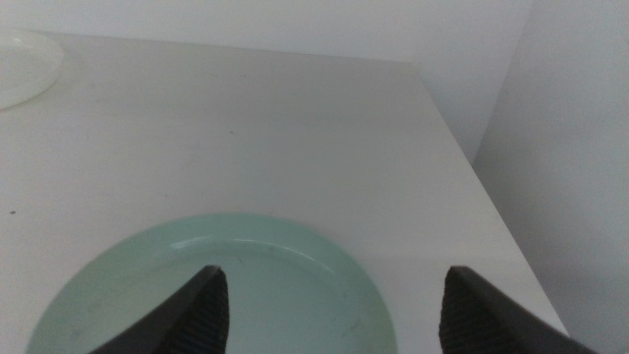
<question>Do you know how far the fingertips are from the pale mint green bowl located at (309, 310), in millimeters?</question>
<answer>154 mm</answer>
